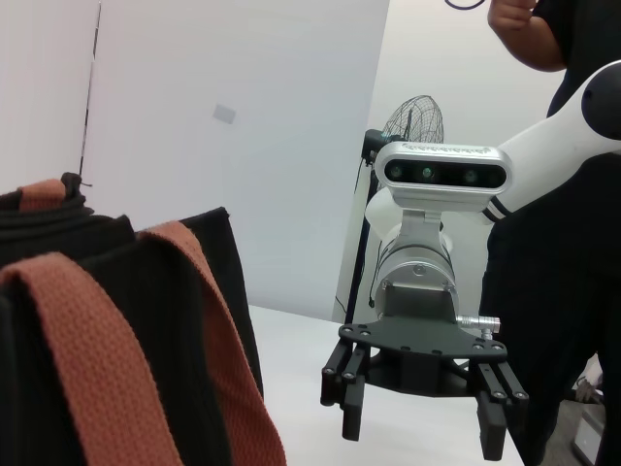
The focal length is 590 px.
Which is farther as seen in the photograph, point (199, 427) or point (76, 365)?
point (199, 427)

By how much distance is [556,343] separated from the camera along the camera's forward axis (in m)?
1.006

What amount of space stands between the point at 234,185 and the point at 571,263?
55.7 centimetres

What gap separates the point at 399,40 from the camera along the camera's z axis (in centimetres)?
247.7

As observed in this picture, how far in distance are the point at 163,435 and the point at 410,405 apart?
1.691 feet

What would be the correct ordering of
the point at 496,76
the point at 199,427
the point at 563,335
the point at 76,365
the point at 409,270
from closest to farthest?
the point at 76,365, the point at 199,427, the point at 409,270, the point at 563,335, the point at 496,76

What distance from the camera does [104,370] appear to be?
5.43 inches

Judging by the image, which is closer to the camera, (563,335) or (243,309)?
(243,309)

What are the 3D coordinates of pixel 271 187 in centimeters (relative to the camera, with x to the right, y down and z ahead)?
(-4.8, -7.0, 86.9)

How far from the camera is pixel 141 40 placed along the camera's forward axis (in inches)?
32.98

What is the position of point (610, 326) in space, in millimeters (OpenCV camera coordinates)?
(493, 147, 961)

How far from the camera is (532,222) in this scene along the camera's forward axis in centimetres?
100.3

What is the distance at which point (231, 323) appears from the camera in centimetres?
21.2

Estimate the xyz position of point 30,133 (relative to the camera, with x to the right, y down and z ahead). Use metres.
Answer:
(-0.335, -0.125, 0.731)

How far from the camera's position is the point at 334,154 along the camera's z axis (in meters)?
0.852

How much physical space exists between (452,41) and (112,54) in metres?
1.924

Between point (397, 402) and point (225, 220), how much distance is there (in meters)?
0.468

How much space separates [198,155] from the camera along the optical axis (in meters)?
0.867

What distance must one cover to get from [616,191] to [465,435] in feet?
1.676

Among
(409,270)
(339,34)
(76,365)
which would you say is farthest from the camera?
(339,34)

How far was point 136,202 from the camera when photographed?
2.909ft

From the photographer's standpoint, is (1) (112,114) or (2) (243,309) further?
(1) (112,114)

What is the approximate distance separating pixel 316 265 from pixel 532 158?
0.343 metres
